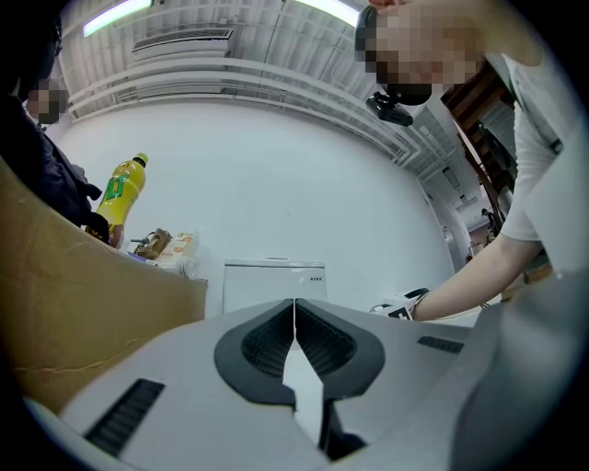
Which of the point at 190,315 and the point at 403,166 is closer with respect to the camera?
the point at 190,315

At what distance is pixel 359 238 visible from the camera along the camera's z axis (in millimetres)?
931

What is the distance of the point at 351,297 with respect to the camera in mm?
719

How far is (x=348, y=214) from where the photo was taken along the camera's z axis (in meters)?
0.992

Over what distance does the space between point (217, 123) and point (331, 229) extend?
1385 mm

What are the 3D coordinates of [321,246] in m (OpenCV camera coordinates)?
(0.162, 0.077, 0.793)

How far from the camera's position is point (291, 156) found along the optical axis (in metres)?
1.072

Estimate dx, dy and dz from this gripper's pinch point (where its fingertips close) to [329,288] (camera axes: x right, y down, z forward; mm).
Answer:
(185, 239, 592)

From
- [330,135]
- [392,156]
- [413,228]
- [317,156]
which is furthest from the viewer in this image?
[392,156]

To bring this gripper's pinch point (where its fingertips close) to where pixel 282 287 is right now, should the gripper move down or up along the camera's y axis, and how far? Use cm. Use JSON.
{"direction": "down", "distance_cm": 11.7}

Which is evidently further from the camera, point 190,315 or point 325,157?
point 325,157

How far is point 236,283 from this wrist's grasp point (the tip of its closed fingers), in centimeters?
34.6

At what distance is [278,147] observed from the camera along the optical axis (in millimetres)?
1075

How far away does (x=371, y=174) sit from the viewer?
145.8 centimetres

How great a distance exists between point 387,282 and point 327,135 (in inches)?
68.74

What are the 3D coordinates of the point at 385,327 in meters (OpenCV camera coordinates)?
(0.051, 0.052, 0.060)

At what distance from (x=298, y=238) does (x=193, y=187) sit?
0.681m

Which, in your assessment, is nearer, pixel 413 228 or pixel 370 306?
pixel 370 306

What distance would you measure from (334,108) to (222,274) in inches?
85.85

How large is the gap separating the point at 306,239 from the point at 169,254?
0.632 metres

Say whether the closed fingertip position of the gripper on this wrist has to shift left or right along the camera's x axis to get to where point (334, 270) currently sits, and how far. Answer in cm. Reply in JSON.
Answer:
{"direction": "right", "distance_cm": 22.3}

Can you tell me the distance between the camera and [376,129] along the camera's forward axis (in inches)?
64.40

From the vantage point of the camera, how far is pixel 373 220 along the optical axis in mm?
1081

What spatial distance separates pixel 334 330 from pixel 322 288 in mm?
436

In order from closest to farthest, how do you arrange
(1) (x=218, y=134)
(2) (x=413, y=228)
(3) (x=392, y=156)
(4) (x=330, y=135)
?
(1) (x=218, y=134), (2) (x=413, y=228), (4) (x=330, y=135), (3) (x=392, y=156)

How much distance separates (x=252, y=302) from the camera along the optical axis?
0.379 m

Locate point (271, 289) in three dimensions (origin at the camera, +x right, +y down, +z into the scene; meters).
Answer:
(-0.068, 0.173, 0.411)
